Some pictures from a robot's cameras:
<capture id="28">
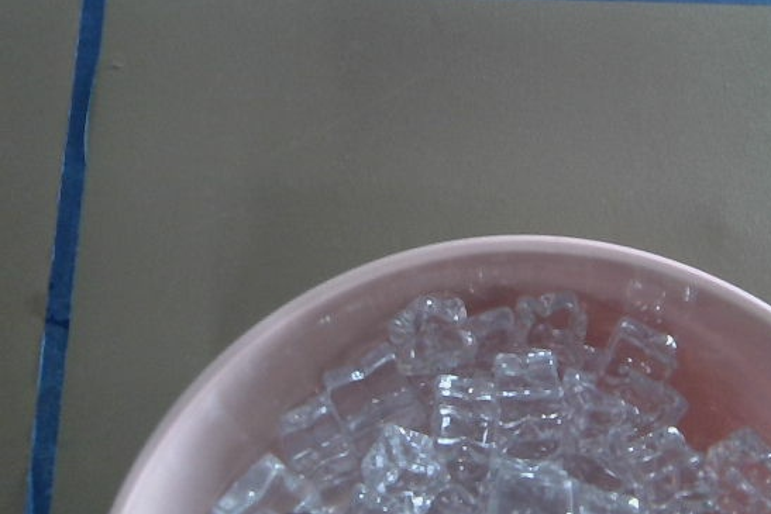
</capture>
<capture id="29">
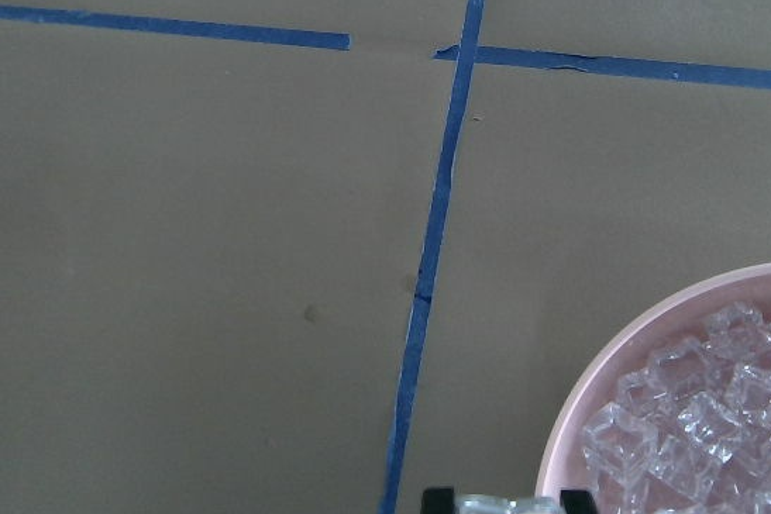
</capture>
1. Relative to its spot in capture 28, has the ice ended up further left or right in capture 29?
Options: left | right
right
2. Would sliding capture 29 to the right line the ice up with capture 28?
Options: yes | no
no
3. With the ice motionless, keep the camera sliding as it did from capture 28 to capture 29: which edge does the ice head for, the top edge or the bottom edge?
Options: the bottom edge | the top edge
the bottom edge
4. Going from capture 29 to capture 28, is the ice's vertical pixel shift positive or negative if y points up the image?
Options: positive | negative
positive
